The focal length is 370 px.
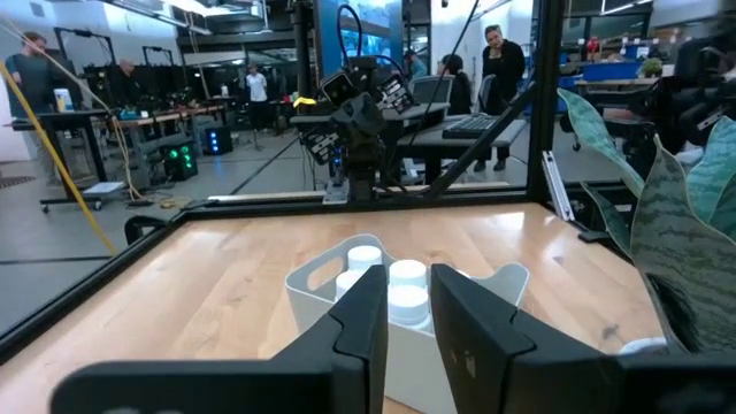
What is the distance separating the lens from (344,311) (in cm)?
7.6

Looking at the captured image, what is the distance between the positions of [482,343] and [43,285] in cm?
288.5

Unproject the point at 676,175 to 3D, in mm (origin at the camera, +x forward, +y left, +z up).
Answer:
(143, -119, 14)

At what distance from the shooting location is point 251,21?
419.6 centimetres

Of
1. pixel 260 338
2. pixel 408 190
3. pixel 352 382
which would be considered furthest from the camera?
pixel 408 190

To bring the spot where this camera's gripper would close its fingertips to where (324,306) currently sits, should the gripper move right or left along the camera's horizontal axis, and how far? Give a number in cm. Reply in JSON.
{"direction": "left", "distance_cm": 4.8}

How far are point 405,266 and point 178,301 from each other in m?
0.303

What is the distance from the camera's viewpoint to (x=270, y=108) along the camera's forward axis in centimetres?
446.1

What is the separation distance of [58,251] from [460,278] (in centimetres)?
337.7

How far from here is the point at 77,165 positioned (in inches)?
146.71

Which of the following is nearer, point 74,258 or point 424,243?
point 424,243

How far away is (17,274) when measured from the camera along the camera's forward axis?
2.338 meters

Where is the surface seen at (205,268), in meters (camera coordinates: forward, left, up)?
(0.559, 0.250, -0.087)

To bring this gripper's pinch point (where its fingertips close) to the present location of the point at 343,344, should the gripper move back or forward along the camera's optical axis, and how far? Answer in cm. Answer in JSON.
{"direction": "back", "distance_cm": 4.8}

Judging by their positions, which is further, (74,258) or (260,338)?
(74,258)

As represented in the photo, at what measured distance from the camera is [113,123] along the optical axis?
3.404m

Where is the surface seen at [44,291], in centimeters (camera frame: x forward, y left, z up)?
(210.1, 186.6, -46.0)

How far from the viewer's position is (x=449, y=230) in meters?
0.665

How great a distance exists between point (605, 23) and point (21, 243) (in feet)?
18.770

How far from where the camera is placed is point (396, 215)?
756 mm

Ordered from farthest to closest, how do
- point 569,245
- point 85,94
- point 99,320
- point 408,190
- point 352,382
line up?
1. point 85,94
2. point 408,190
3. point 569,245
4. point 99,320
5. point 352,382

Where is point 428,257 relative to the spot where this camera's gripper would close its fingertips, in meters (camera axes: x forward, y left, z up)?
(0.454, -0.076, -0.051)

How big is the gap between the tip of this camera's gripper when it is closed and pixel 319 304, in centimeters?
21.3

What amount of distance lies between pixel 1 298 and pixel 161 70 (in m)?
2.784

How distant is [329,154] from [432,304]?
1.728 feet

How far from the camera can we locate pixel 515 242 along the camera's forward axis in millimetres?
600

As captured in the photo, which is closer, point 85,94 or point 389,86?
point 389,86
